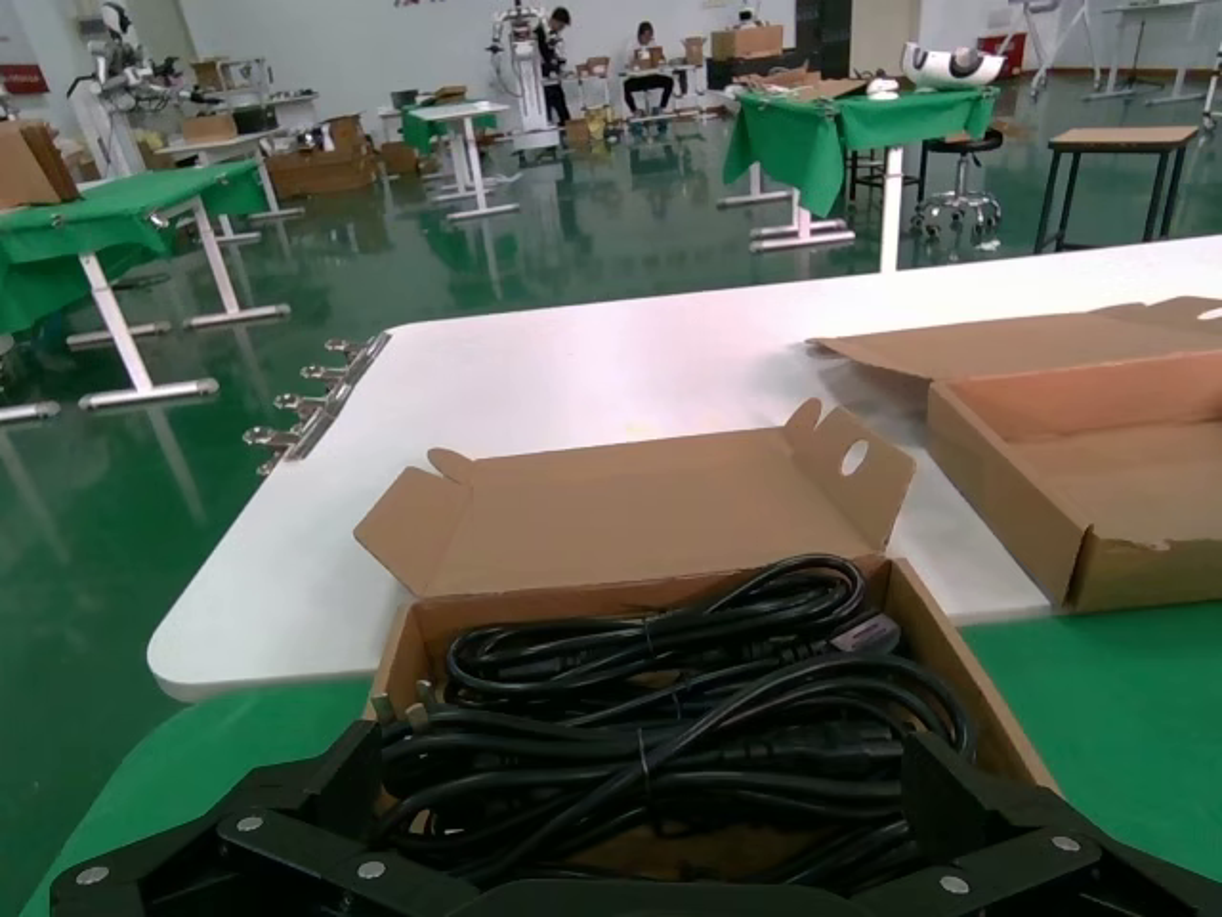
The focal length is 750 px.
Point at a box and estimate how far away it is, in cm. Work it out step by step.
Pixel: (749, 42)
Edge pixels: (714, 45), (782, 40)
Size in pixels = sqrt((782 - 714)^2 + (45 - 40)^2) = 68 px
Actual size ≈ 43.5 cm
Distance from the camera = focal length * actual size / size in pixels = 750 * 43.5 / 68 = 479.8 cm
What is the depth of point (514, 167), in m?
6.40
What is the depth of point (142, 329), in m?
3.77
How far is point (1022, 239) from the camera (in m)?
3.38
